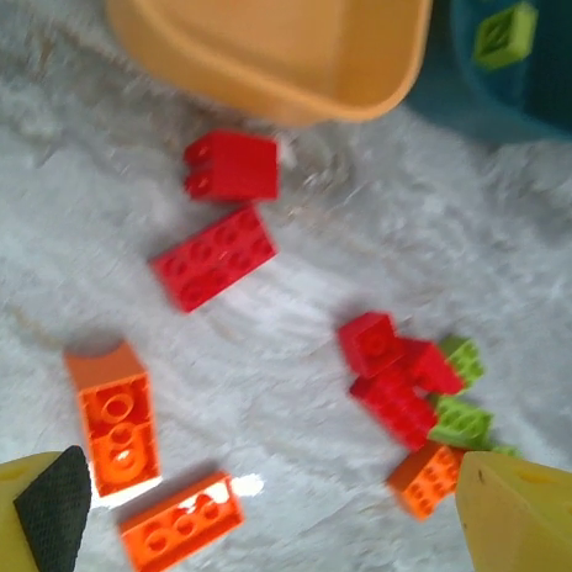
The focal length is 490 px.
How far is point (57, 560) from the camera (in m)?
0.08
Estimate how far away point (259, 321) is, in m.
0.29
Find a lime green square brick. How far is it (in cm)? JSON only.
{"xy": [504, 37], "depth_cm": 34.3}
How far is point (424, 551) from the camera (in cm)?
36.7
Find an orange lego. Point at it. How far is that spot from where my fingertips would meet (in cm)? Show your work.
Where the fingertips would meet: pixel (269, 478), depth ≈ 9.3 cm
Orange lego: pixel (162, 536), depth ≈ 25.9 cm
Forward = object depth - fingertip depth = 25.9 - 9.3 = 16.6 cm
Right of the fingertips ≈ -5.5 cm
Down from the fingertips ≈ 9.4 cm
Total distance = sqrt(forward^2 + right^2 + down^2) = sqrt(16.6^2 + (-5.5)^2 + 9.4^2) = 19.9 cm
